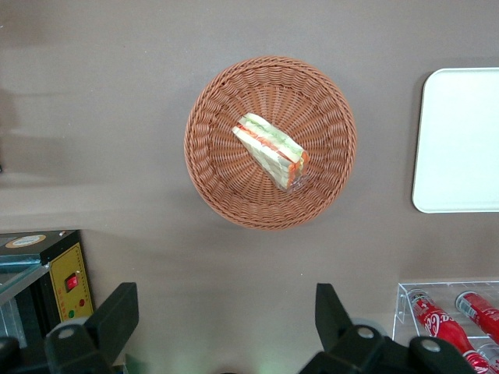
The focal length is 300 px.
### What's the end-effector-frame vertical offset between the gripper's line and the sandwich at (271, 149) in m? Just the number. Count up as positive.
+0.065

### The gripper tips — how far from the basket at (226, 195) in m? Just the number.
0.402

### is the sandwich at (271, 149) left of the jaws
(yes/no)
no

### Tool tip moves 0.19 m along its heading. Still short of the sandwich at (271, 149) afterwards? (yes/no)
yes

